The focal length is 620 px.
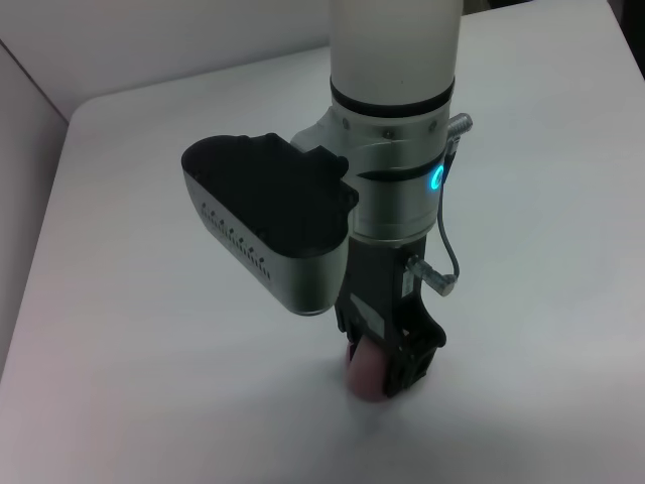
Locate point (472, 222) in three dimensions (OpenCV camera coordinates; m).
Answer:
(0.137, -0.024, 0.562)

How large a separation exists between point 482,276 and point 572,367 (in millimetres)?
102

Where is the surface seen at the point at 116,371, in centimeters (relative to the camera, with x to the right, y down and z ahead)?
(-18.9, 11.3, 57.0)

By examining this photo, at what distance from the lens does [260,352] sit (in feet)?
1.798

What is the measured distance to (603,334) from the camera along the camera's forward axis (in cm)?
49.9

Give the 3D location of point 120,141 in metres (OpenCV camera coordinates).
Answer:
(-0.228, -0.122, 0.704)

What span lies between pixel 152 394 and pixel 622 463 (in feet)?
1.258

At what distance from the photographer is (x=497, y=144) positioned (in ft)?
1.946

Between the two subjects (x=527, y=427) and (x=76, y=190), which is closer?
(x=527, y=427)

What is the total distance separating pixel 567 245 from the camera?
0.536 meters

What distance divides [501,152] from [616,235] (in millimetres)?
127

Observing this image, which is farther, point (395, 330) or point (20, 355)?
point (20, 355)

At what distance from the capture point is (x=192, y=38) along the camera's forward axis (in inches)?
28.73

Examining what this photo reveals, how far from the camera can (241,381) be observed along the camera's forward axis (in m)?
0.540

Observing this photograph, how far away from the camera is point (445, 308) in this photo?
532 millimetres

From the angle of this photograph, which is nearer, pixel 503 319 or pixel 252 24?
pixel 503 319

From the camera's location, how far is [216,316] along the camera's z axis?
0.573 meters

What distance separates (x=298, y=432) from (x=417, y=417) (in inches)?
3.86

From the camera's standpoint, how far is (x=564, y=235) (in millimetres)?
540

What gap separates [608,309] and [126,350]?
1.388ft

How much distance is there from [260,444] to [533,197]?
0.323 m
